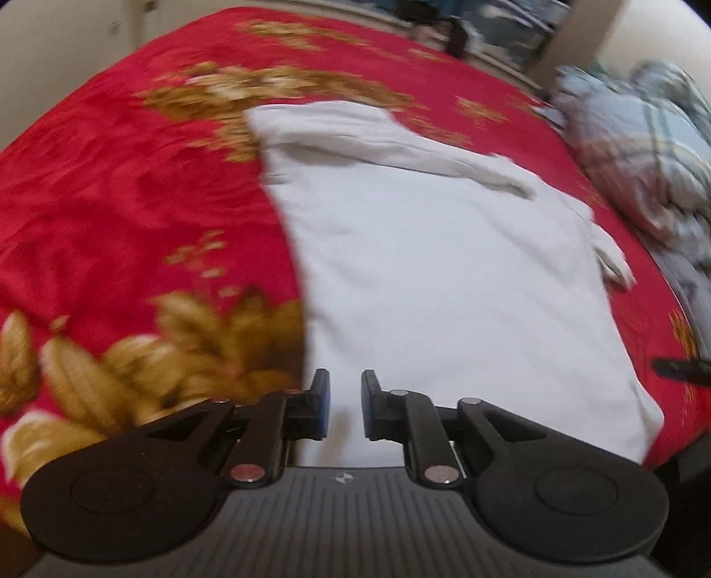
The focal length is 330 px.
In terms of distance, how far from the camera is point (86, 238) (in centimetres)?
22.3

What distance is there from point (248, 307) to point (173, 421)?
6.30 inches

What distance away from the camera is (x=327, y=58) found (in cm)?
74.8

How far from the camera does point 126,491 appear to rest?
0.148 feet

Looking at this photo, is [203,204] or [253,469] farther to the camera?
[203,204]

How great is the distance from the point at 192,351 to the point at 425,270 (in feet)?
0.640

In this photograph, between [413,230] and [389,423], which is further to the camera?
[413,230]

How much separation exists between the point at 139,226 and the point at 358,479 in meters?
0.283

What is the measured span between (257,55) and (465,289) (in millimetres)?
779

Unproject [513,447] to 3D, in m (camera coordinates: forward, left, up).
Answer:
(0.065, -0.039, -0.036)

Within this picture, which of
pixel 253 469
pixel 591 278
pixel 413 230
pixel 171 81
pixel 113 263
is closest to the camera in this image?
pixel 253 469

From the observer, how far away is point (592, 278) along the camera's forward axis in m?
0.386

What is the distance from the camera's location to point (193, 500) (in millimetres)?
48

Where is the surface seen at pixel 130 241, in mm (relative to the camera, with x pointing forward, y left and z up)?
(236, 185, 47)

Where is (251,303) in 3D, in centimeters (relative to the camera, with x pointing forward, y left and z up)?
(23.6, 7.0, -0.6)

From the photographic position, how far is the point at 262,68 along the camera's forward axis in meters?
0.586

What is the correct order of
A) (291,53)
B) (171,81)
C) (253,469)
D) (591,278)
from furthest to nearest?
(291,53)
(171,81)
(591,278)
(253,469)

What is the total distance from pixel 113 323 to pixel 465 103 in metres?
1.031

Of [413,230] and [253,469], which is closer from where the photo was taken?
[253,469]

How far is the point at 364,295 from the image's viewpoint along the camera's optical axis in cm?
24.5

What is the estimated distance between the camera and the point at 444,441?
0.237ft

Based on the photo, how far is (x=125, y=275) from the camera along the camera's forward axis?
0.217 metres

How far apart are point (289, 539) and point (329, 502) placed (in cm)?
1.2
